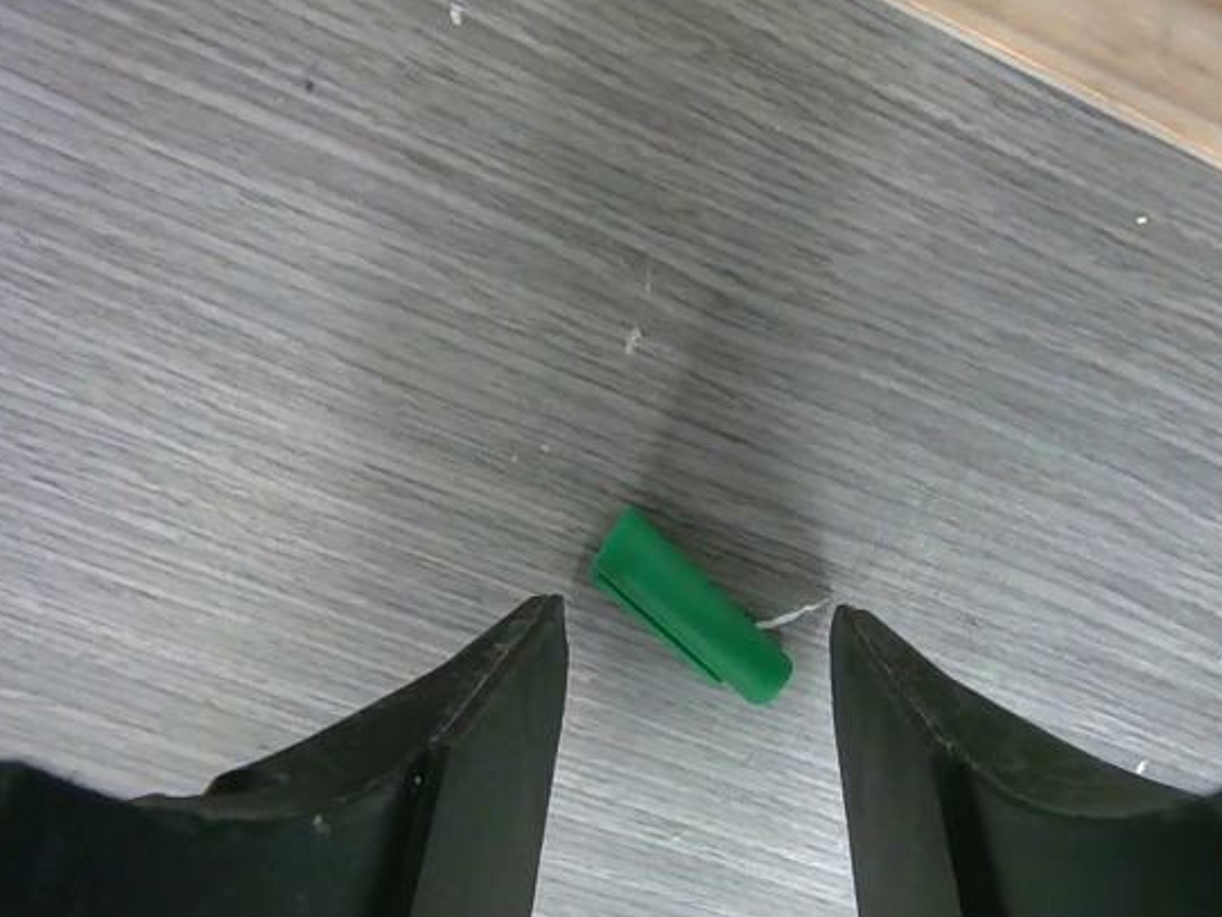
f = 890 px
The real-world width of the green cap located at [690, 606] is close to 1.3cm.
The physical length of the green cap located at [690, 606] comes to roughly 4.1cm.
Seen from the camera, the green cap located at [690, 606] lies at a depth of 15.3cm.
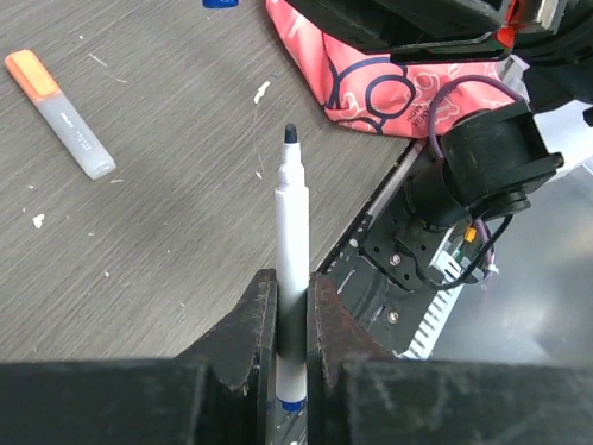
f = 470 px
The real-world width of the orange-ended grey marker located at [63, 129] is close to 2.3cm.
The physical length of the orange-ended grey marker located at [63, 129] comes to roughly 11.7cm.
Seen from the camera, the white-barrelled pen located at [292, 218] lies at a depth of 12.2cm.
